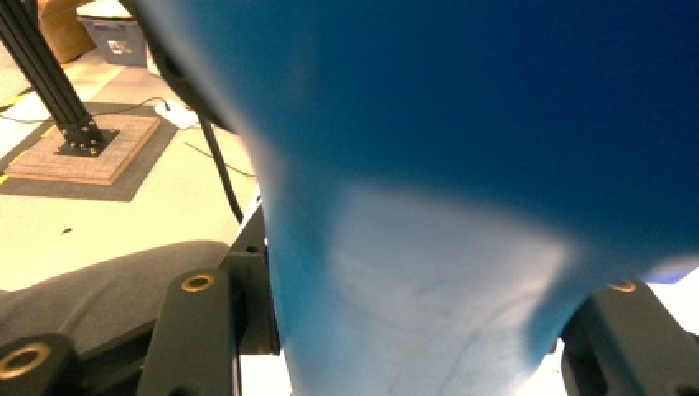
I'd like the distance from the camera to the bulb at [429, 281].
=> ~0.06 metres
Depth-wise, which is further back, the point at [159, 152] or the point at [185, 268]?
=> the point at [159, 152]
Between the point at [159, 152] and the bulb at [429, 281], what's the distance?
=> ~1.75 metres
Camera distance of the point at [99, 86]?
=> ~2.03 metres
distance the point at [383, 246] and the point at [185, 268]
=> ~0.38 metres
